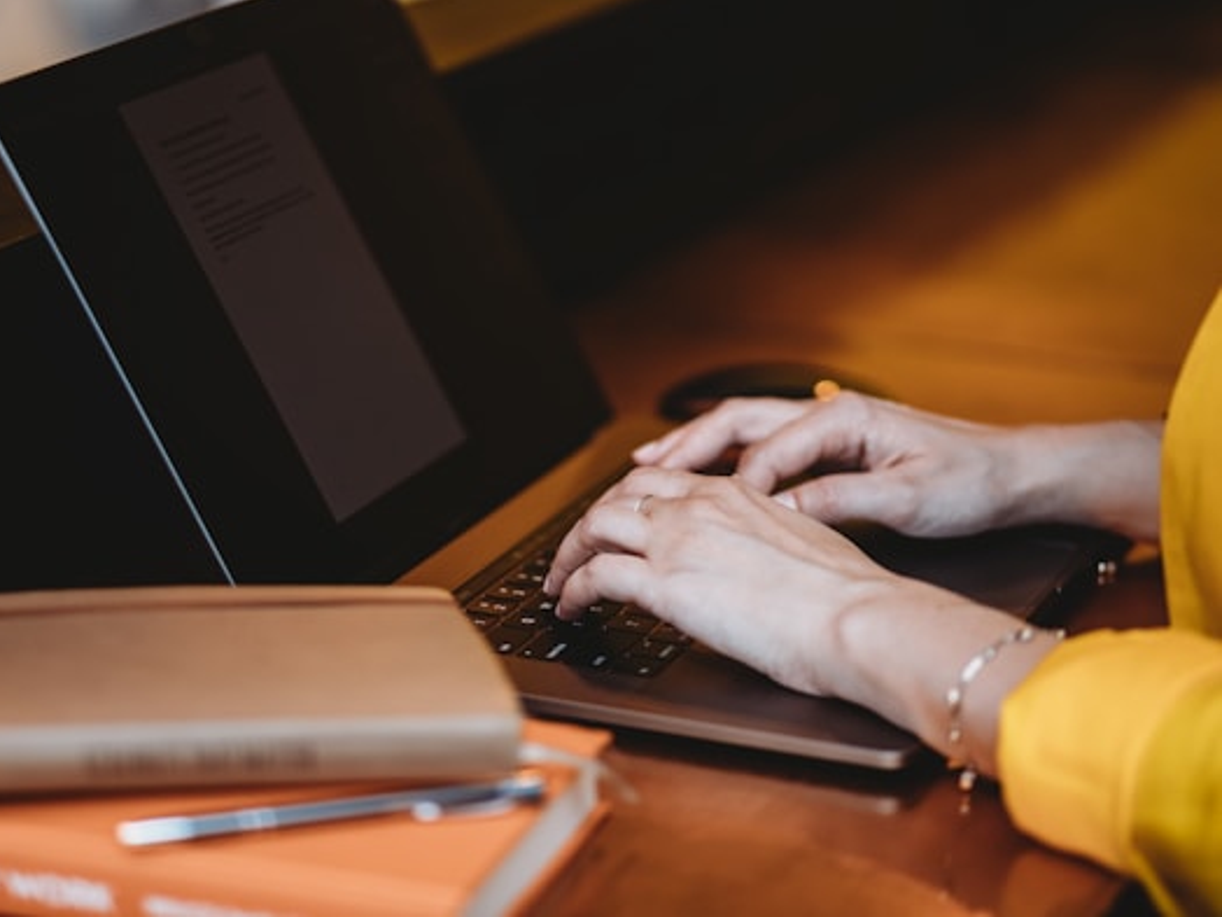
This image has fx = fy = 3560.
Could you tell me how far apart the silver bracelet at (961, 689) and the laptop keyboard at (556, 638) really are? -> 16.5cm
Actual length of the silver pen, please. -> 12.8cm
